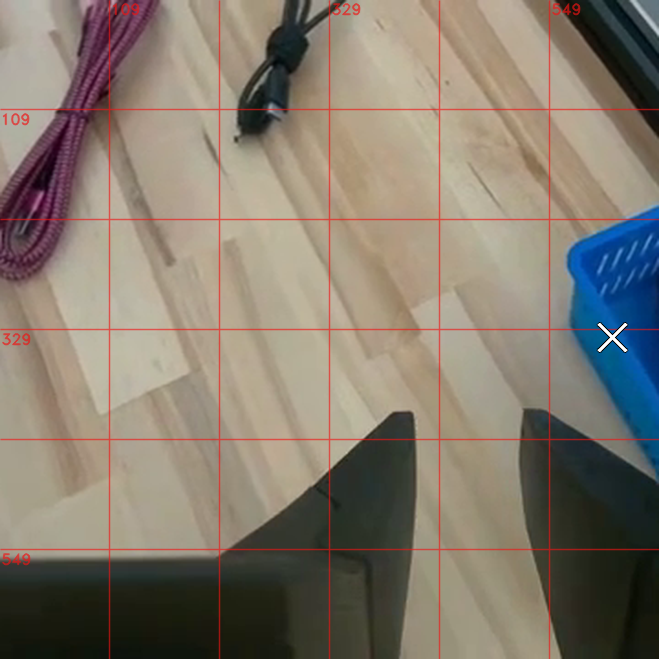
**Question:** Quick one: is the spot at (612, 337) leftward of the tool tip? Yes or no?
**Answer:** no

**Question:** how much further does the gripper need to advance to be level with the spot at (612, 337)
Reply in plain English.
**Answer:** To be level with the spot at (612, 337), the gripper must still advance 9.8 cm.

